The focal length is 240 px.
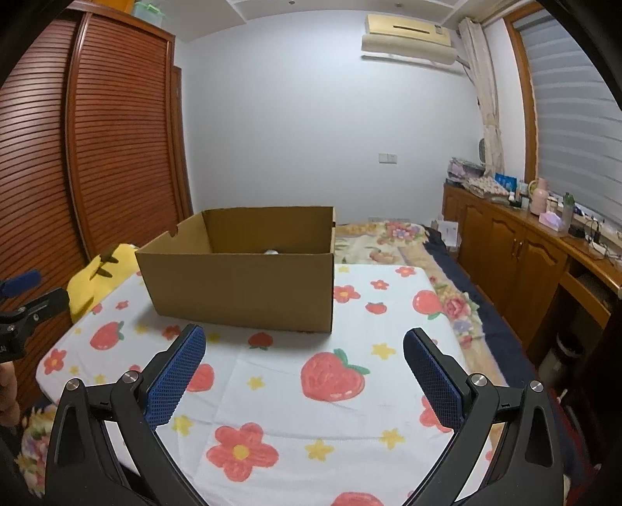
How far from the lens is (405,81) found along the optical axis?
5.202 ft

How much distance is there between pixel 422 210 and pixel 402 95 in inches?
44.17

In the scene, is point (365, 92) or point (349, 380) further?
point (365, 92)

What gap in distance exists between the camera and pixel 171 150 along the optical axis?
112.6 cm

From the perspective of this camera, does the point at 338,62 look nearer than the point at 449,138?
Yes

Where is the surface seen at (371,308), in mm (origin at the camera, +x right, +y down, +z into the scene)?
(108, 82, 373)

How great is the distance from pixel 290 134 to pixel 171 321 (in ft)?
6.545

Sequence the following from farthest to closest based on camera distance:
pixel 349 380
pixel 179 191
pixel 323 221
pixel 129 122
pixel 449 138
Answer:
1. pixel 449 138
2. pixel 179 191
3. pixel 129 122
4. pixel 323 221
5. pixel 349 380

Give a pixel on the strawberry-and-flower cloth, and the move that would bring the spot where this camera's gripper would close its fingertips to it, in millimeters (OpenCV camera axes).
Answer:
(296,389), offset (-11, 114, 114)

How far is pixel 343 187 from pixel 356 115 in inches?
27.12

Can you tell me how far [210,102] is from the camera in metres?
1.824

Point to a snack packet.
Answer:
[271, 252]

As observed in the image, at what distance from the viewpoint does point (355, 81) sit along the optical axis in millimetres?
1655

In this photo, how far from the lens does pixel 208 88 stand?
5.759 ft

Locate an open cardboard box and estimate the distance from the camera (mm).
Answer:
(241, 284), 304 mm

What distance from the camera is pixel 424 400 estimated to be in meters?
0.209

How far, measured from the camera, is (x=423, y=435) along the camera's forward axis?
17.0 cm

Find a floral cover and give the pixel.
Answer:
[400, 249]

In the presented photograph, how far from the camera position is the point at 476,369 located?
0.479 metres

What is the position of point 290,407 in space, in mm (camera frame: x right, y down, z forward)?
(-15, 161, 221)

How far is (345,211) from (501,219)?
140.6 cm
